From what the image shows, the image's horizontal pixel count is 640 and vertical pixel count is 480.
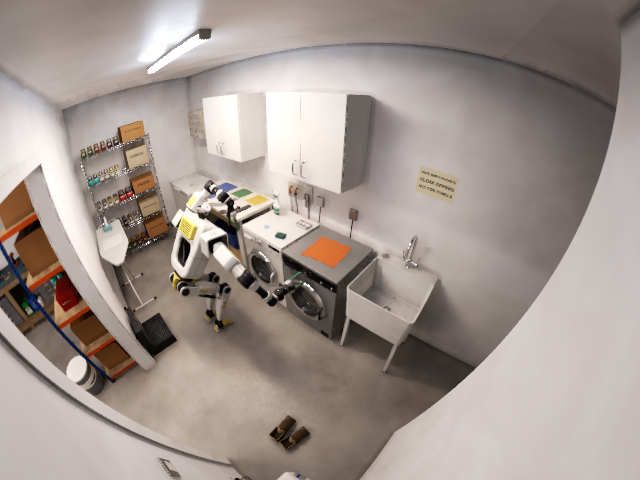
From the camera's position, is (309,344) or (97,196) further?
(97,196)

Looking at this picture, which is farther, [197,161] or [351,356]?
[197,161]

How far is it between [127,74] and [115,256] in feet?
5.91

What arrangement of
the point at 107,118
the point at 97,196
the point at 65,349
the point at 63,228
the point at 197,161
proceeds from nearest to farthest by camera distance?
the point at 63,228
the point at 65,349
the point at 107,118
the point at 97,196
the point at 197,161

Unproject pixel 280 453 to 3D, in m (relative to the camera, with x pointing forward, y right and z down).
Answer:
(1.386, -0.307, 1.662)

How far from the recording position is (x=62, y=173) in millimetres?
1284

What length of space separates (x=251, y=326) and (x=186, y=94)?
3698mm

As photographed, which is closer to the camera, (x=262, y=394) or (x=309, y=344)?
(x=262, y=394)

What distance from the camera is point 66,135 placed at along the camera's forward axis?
1.82m

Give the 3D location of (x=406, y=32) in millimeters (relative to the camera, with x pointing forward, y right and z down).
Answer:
(944, 472, -1133)

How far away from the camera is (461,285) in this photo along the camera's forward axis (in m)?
1.76

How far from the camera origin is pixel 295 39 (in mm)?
1352

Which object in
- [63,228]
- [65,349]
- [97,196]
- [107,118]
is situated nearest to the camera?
[63,228]

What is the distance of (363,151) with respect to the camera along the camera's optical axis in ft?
5.87

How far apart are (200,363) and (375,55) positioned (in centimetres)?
302.9

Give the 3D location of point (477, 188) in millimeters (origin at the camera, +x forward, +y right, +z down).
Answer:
(1388, 1055, -345)

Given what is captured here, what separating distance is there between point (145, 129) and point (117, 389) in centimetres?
354.8

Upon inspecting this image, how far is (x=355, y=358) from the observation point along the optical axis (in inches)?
84.99

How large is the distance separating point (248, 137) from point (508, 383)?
2.69m

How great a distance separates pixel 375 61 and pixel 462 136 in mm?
810

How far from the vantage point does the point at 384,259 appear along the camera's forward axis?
205.5cm

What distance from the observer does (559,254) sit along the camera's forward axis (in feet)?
3.64

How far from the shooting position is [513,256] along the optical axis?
137.5 centimetres
